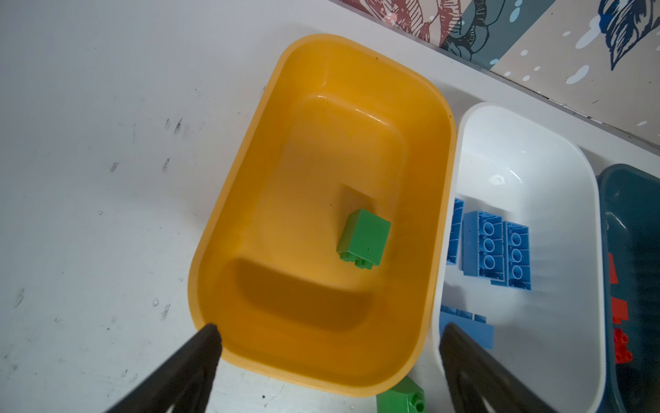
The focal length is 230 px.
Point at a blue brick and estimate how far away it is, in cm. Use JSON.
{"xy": [482, 224], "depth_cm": 24.3}
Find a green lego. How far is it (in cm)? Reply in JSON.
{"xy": [361, 247], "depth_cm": 19.8}
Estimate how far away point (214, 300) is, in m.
0.158
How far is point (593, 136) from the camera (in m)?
0.351
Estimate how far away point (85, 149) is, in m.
0.200
